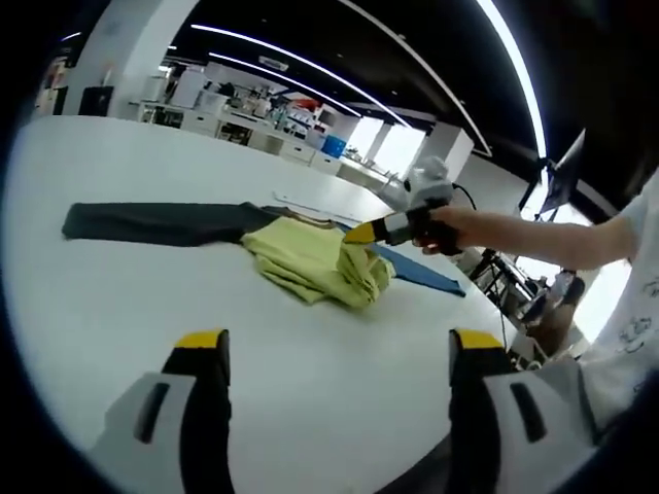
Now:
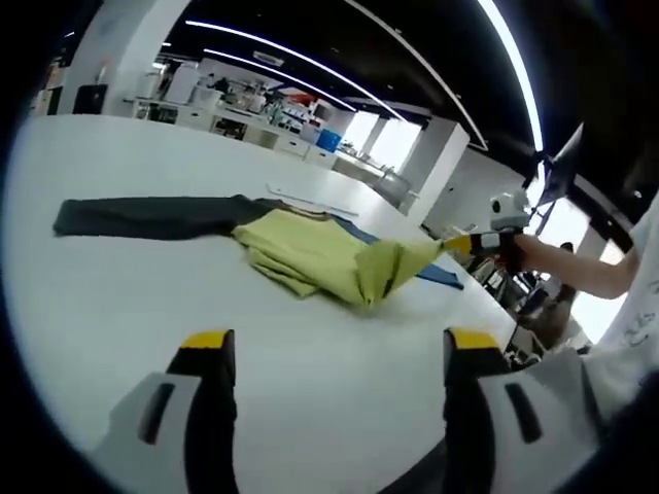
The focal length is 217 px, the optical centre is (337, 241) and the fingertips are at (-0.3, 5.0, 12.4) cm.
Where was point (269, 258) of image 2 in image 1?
[276, 266]
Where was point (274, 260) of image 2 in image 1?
[281, 268]
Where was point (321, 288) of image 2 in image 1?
[328, 295]
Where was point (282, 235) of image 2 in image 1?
[289, 242]
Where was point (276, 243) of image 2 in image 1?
[283, 251]
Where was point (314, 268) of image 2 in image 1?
[320, 274]
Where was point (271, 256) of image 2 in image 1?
[278, 264]
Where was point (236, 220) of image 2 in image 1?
[244, 228]
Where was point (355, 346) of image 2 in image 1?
[358, 350]
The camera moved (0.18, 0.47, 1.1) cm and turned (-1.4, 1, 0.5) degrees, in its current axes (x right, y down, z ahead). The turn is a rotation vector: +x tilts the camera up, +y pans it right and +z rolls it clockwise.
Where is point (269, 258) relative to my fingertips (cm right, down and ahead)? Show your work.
In image 1: (276, 266)
Lens distortion: small
Corrected for the turn = (276, 266) rotated by (1.4, -1, -0.5) degrees = (272, 261)
Shift in x = 272 - 269 = 3 px, too small to triangulate
Depth ≈ 28.5 cm
Right of the camera ≈ -9.3 cm
Down from the camera ≈ 2.3 cm
Offset = (right, down, depth) - fingertips = (-9.3, 2.3, 28.5) - (-0.3, 5.0, 12.4) = (-9.0, -2.7, 16.1) cm
Between the fingers? no
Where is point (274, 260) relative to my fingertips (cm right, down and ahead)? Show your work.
In image 1: (281, 268)
Lens distortion: small
Corrected for the turn = (281, 268) rotated by (1.4, -1, -0.5) degrees = (277, 263)
Shift in x = 277 - 274 = 3 px, too small to triangulate
Depth ≈ 28.6 cm
Right of the camera ≈ -8.6 cm
Down from the camera ≈ 2.6 cm
Offset = (right, down, depth) - fingertips = (-8.6, 2.6, 28.6) - (-0.3, 5.0, 12.4) = (-8.3, -2.4, 16.2) cm
Between the fingers? no
